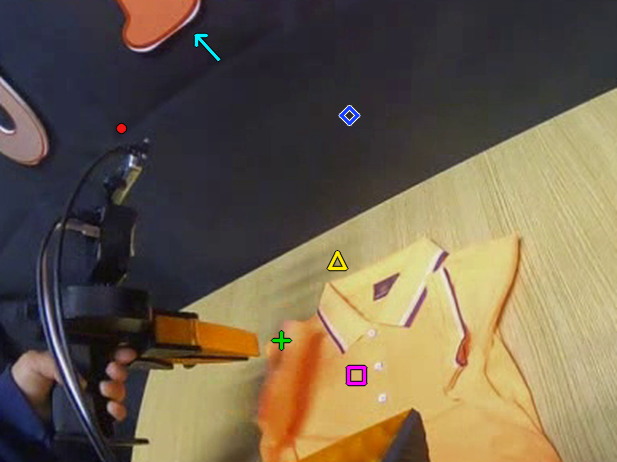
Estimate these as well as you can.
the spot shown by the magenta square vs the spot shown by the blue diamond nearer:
spot shown by the magenta square
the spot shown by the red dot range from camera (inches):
26.3
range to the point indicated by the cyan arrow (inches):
22.1
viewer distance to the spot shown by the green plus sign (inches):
24.7
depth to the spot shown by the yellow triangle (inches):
27.2
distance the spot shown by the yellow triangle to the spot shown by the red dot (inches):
14.4
